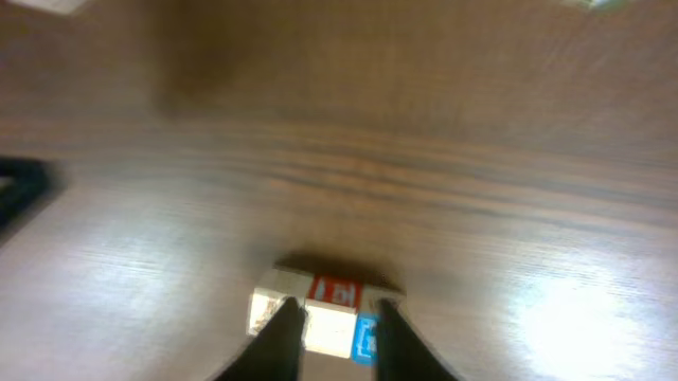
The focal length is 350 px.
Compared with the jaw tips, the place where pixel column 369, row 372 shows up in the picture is lower.
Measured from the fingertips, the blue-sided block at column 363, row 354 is 113 millimetres away.
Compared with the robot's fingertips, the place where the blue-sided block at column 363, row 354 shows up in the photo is lower.
